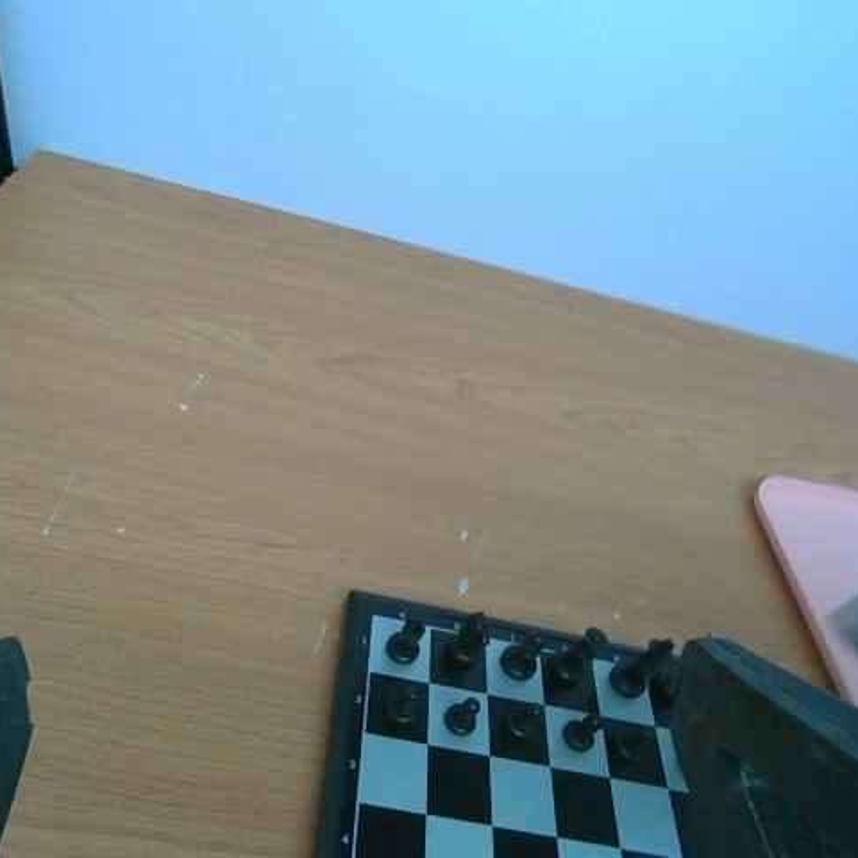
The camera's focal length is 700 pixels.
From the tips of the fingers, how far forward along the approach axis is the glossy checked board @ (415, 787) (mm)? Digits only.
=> 152
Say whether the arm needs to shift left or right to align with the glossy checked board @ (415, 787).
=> right
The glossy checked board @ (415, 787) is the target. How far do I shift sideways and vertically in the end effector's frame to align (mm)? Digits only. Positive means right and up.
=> (30, -214)
